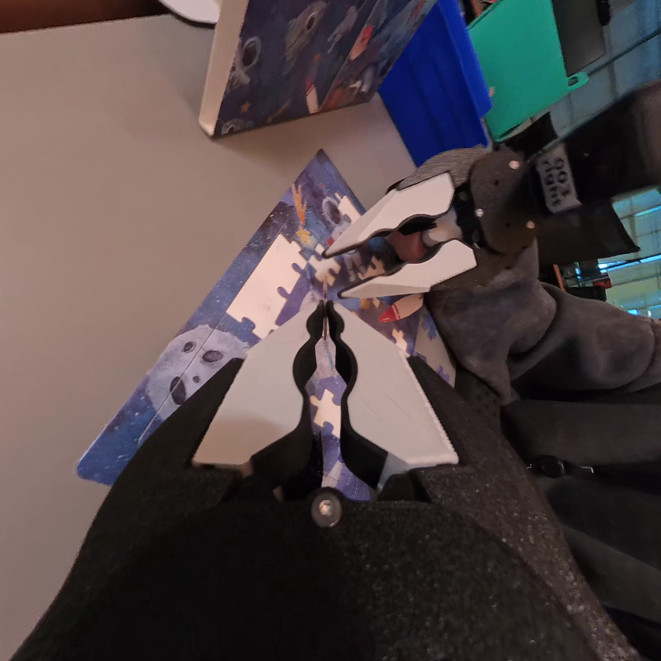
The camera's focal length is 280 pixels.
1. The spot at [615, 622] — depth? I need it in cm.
30.5 cm
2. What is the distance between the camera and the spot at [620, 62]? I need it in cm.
447.9 cm
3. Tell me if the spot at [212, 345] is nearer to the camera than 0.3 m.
Yes
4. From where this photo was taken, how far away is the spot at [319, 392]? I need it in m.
0.208 m
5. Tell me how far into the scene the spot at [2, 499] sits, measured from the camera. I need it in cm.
9.5 cm
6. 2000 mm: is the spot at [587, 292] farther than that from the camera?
Yes
